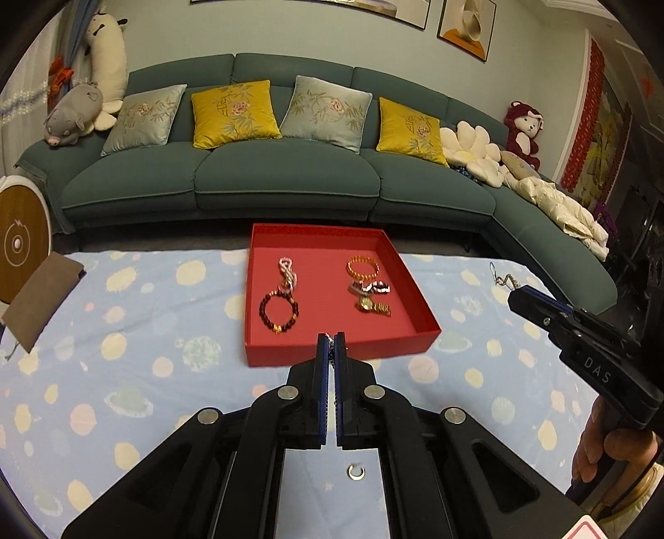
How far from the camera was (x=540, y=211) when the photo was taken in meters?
1.087

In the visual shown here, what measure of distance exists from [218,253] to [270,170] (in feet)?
1.800

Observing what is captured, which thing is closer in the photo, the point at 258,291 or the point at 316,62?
the point at 258,291

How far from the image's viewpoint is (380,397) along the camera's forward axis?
0.075m

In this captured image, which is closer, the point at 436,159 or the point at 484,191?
the point at 484,191

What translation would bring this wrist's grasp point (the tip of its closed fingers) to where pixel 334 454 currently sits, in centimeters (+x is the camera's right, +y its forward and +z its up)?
(0.1, 8.7, -14.4)

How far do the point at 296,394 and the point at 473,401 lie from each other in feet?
1.027

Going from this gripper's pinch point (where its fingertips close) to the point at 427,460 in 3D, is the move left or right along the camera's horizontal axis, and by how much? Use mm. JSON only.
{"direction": "right", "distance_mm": 23}

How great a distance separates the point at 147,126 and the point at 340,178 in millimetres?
976

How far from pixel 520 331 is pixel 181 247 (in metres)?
1.215

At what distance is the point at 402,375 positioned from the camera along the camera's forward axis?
30.3 centimetres

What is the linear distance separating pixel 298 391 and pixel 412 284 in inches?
12.84

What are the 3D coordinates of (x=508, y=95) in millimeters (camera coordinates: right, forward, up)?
(1504, 1384, 1579)

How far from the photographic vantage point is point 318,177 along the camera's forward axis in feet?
2.896

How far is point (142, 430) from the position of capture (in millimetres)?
180

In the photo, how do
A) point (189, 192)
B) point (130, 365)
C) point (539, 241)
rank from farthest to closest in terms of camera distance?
1. point (539, 241)
2. point (189, 192)
3. point (130, 365)

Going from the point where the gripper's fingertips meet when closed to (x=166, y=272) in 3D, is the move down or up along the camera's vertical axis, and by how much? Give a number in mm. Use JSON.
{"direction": "up", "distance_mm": 46}

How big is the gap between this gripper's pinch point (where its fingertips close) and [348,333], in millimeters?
216

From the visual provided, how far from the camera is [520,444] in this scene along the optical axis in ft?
0.741

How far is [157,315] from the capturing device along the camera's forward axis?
0.295 meters

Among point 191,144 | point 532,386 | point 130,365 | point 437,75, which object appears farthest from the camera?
point 437,75

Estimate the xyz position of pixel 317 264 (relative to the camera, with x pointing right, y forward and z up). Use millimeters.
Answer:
(-28, 437, 24)

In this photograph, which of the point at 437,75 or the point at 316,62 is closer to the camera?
the point at 316,62

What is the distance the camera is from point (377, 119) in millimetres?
1235

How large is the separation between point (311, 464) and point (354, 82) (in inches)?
66.53

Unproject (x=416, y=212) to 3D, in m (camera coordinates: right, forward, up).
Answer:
(0.349, 1.026, 0.281)

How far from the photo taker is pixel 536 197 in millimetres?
1118
